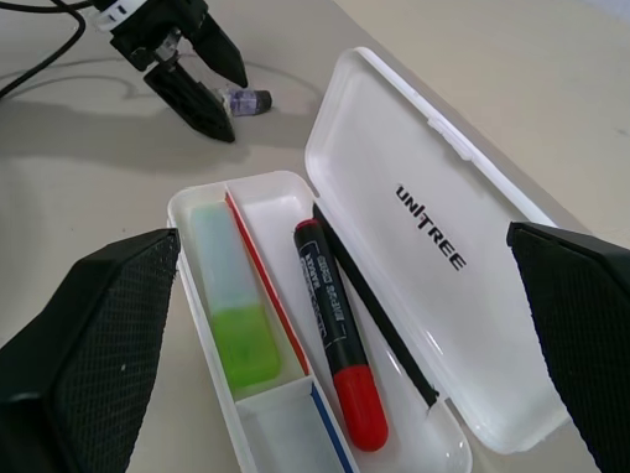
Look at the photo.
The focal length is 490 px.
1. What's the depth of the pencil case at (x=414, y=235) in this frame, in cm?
About 24.9 cm
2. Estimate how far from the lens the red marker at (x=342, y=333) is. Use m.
About 0.237 m
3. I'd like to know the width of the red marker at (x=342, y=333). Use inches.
About 0.7 in
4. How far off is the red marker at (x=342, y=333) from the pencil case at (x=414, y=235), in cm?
About 6.1 cm
